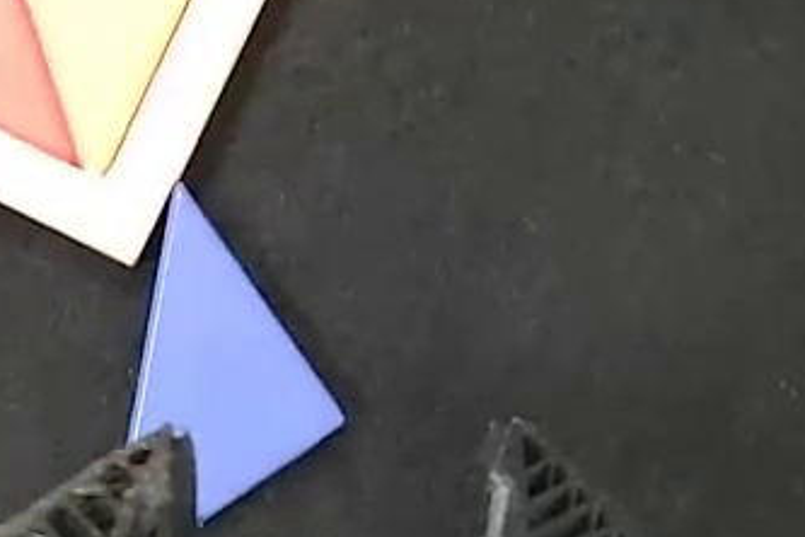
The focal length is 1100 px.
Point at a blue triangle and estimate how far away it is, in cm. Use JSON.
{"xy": [223, 371], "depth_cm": 17.9}
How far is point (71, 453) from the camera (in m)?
0.184
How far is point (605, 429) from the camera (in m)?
0.190
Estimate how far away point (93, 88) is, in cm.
17.6
